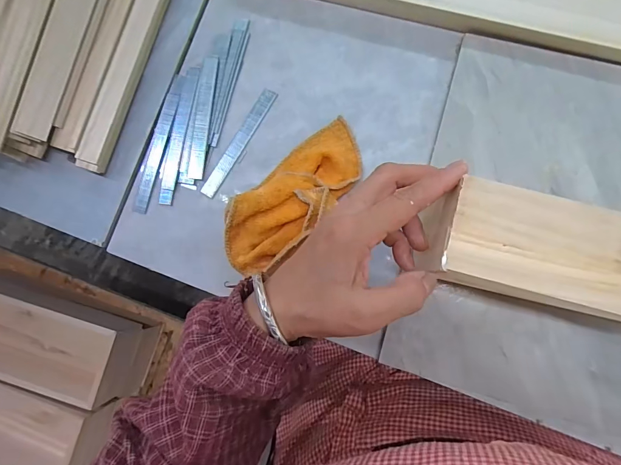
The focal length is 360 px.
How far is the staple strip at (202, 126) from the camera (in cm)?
33.9
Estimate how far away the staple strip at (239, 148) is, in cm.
33.6
